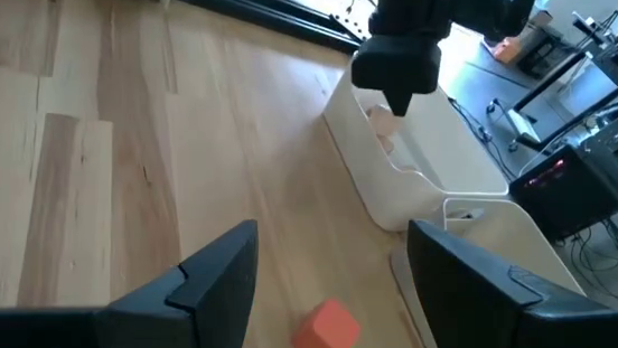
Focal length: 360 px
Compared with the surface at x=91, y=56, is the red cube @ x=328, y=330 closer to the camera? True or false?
True
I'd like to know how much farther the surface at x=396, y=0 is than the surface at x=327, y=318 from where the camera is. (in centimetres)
It's 6.6 centimeters deeper.
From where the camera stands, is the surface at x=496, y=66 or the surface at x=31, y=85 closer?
The surface at x=31, y=85 is closest.
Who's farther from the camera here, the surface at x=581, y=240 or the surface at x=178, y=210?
The surface at x=581, y=240, I'd say.
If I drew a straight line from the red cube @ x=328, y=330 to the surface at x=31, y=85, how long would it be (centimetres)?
Around 28.3 centimeters, point to point.
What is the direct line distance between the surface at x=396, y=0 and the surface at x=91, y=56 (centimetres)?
About 27.2 centimeters.
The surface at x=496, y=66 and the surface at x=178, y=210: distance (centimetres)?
Around 529.3 centimeters.
